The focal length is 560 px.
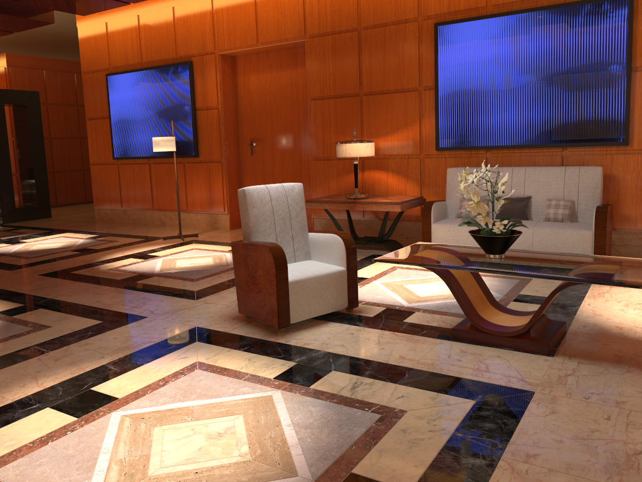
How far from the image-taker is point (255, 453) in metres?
2.29

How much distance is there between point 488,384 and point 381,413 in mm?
639

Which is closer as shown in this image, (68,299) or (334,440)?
(334,440)

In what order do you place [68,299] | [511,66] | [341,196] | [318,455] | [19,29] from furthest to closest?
[19,29]
[341,196]
[511,66]
[68,299]
[318,455]

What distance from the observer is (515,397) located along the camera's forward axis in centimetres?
269

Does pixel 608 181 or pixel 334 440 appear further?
pixel 608 181

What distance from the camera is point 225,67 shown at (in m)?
8.32

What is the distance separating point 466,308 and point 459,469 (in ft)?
4.76

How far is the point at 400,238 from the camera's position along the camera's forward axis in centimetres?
706

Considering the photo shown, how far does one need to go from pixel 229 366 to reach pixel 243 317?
940 mm

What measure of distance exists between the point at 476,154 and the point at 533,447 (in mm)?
4550

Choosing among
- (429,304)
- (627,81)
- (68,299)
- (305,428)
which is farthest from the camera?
(627,81)

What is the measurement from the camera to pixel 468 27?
20.3ft

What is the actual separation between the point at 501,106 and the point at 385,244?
199 cm

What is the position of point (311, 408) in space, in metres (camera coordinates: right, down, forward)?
(-0.04, 0.91, 2.66)

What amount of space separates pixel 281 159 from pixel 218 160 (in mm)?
1002

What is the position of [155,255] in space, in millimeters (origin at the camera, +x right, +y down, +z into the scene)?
(-2002, 446, 6705)

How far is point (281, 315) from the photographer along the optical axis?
12.1 ft

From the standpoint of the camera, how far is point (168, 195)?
9.12m

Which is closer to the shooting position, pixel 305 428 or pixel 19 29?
pixel 305 428

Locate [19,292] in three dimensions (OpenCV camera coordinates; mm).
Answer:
(-2782, 683, 5130)

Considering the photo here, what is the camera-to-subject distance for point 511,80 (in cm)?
600

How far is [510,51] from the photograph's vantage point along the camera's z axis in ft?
19.6
